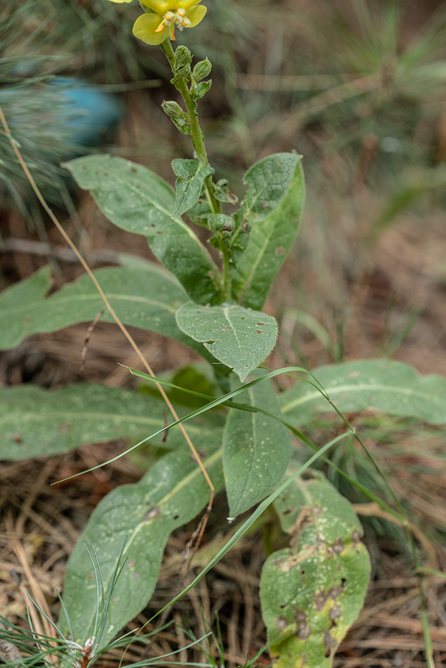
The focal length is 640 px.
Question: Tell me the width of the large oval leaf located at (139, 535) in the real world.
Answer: Approx. 4.9 centimeters

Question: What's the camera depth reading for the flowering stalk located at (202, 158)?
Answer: Approx. 35.0 centimeters

